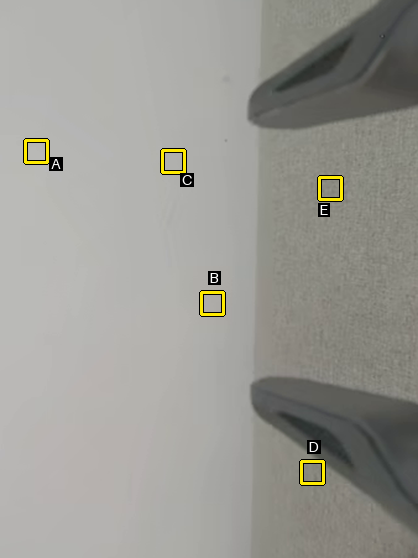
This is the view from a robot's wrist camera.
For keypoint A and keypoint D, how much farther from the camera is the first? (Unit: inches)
Estimated 5.6 inches.
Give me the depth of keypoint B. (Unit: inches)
Roughly 26.4 inches from the viewpoint.
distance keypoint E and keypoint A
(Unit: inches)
I get 12.1 inches.
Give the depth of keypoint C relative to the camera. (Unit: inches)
It's roughly 25.3 inches from the lens.
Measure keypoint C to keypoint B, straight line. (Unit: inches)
~6.2 inches
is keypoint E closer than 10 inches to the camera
no
